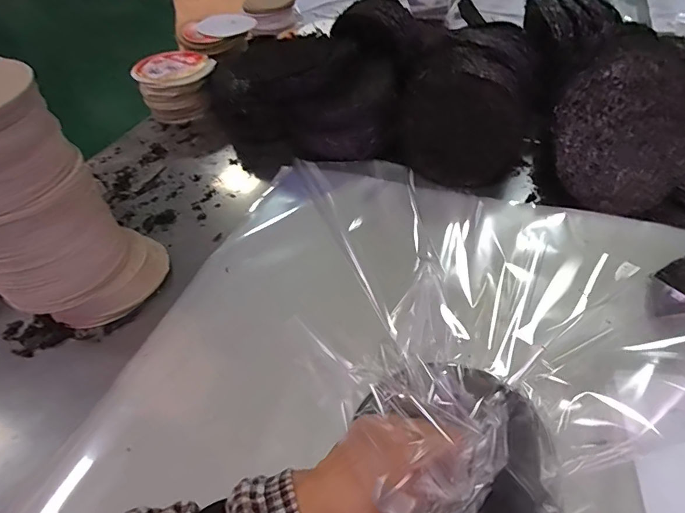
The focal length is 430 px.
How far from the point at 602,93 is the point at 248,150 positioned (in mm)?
681

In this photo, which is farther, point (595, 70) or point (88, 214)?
point (595, 70)

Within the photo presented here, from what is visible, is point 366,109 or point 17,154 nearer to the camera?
point 17,154

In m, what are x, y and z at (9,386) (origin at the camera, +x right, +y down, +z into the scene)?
(-0.431, 0.170, 0.617)

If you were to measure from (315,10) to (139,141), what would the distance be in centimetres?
71.6

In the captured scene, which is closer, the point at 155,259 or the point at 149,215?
the point at 155,259

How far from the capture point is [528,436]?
375mm

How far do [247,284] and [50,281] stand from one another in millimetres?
232

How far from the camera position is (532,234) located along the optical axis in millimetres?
650

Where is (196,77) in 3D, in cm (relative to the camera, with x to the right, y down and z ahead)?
(-30.5, -38.1, 96.1)

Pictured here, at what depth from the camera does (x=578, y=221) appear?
656mm

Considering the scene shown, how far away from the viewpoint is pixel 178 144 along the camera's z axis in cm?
95.2

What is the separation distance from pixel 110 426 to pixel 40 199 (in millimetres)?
273

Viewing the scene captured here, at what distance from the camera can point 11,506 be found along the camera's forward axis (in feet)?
1.70

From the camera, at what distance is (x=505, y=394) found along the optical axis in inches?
15.73

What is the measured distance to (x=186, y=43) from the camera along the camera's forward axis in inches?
41.17

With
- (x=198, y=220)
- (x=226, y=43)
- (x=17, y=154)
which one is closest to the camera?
(x=17, y=154)

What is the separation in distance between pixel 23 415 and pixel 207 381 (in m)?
0.23

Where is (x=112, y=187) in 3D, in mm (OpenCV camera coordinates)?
(-430, -130, 873)

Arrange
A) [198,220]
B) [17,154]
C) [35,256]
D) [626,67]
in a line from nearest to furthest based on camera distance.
1. [17,154]
2. [35,256]
3. [626,67]
4. [198,220]

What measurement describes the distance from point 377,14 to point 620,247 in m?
0.61

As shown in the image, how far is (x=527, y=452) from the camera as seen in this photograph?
14.52 inches

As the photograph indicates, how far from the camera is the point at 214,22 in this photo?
41.94 inches
